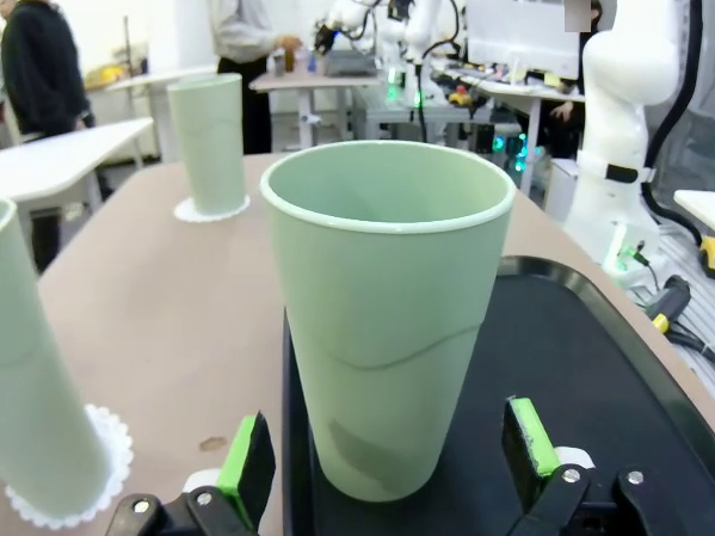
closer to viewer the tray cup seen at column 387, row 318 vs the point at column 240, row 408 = tray cup seen at column 387, row 318
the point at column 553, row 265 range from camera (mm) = 374
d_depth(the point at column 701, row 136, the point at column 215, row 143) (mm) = 2109
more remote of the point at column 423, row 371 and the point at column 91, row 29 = point at column 91, row 29
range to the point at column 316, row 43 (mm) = 1883
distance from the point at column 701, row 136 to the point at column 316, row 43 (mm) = 3001
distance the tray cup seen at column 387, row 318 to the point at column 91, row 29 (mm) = 5081
